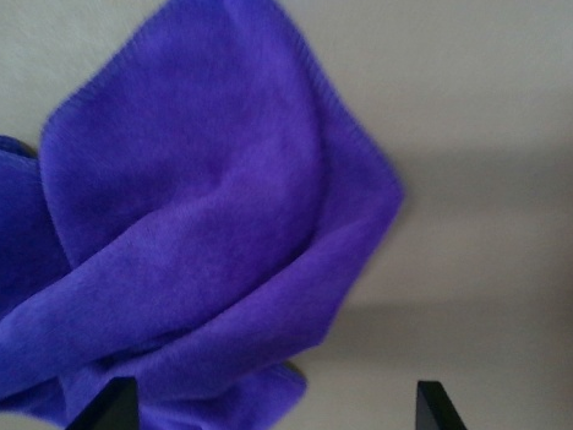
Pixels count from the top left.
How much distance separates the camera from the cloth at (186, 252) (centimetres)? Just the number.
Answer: 20.2
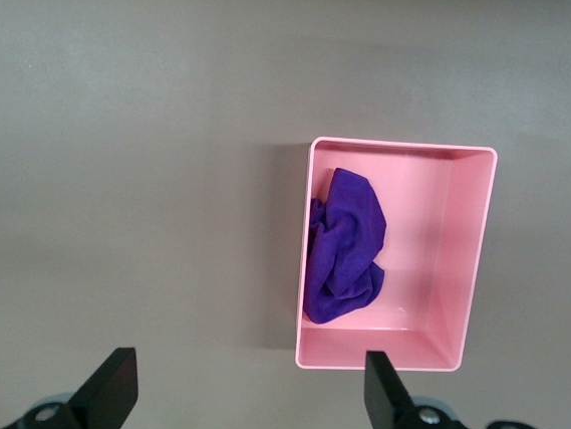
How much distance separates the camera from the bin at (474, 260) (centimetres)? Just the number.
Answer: 52.9
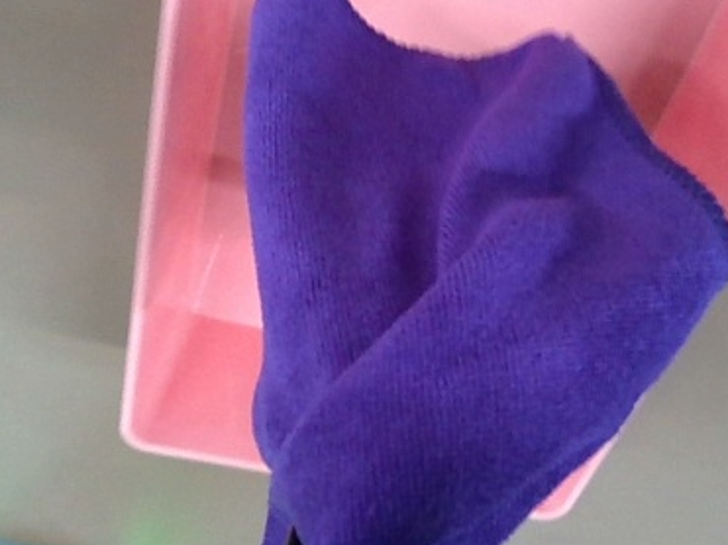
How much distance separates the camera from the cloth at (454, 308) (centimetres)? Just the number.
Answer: 13.0
